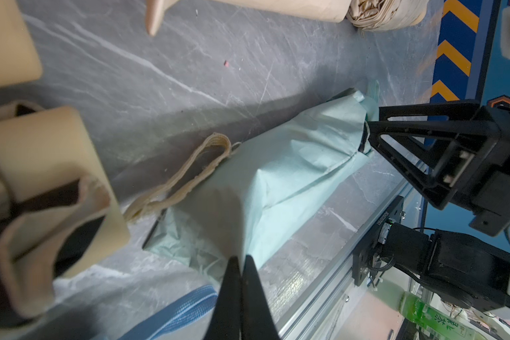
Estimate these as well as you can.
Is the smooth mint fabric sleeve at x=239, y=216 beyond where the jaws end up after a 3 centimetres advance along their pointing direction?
no
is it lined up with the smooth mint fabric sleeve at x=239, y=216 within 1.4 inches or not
yes
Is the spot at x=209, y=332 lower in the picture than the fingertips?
yes
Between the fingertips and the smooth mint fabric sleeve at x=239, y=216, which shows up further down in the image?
the fingertips
